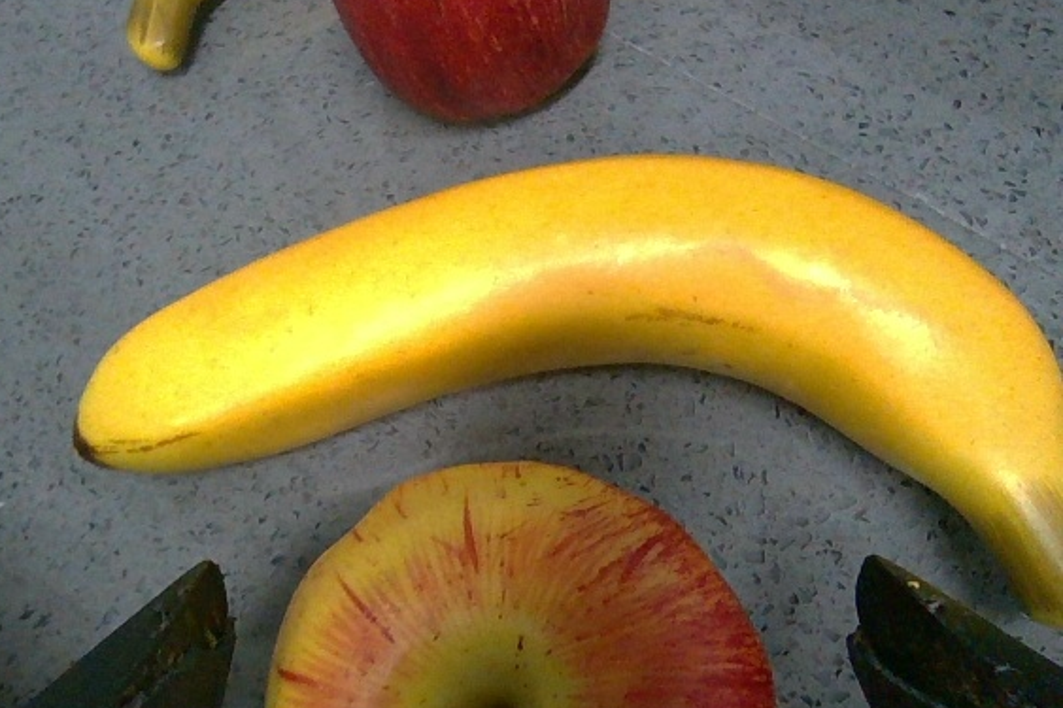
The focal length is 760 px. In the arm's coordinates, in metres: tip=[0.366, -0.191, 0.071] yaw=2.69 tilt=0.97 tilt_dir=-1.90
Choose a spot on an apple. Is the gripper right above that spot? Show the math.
Apple: at (522, 674)
Where the gripper would land: (523, 570)
Error right in the picture ≈ 0.000 m
Error up in the picture ≈ -0.014 m
Picture right, in the arm's axes = (cos(yaw), sin(yaw)) = (cos(2.69), sin(2.69)) = (-0.900, 0.436)
Picture up, in the arm's axes = (-sin(yaw), cos(yaw)) = (-0.436, -0.900)
Move = error right × picture right + error up × picture up = 0.000 × (-0.900, 0.436) + (-0.014) × (-0.436, -0.900) = (0.006, 0.013) m
Target = tip + move = (0.366, -0.191) + (0.006, 0.013) = (0.372, -0.178) m
Distance to move = √(0.006² + 0.013²) = 0.014 m
Lined up (within 0.02 m)? 0.014 < 0.02, so yes
